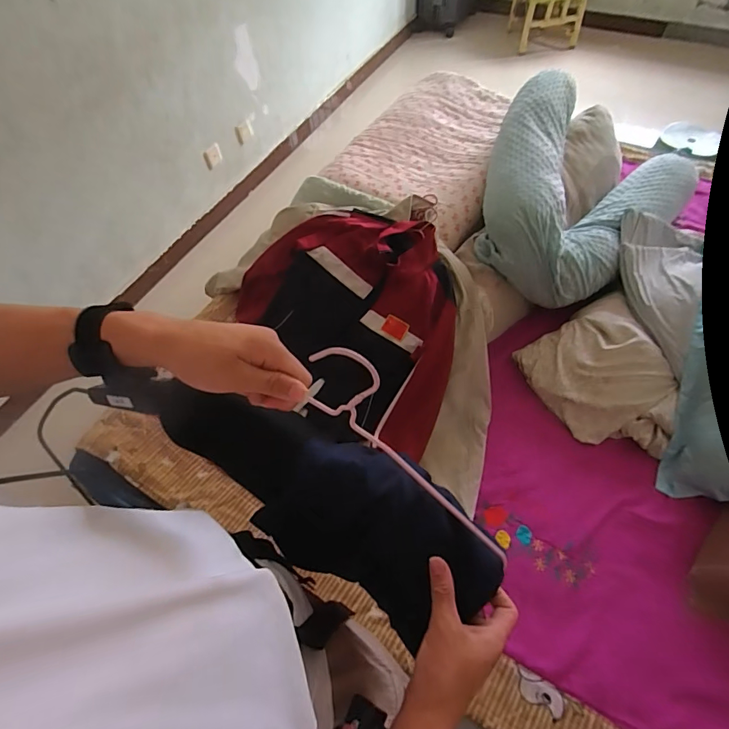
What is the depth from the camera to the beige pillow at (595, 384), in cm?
107.1
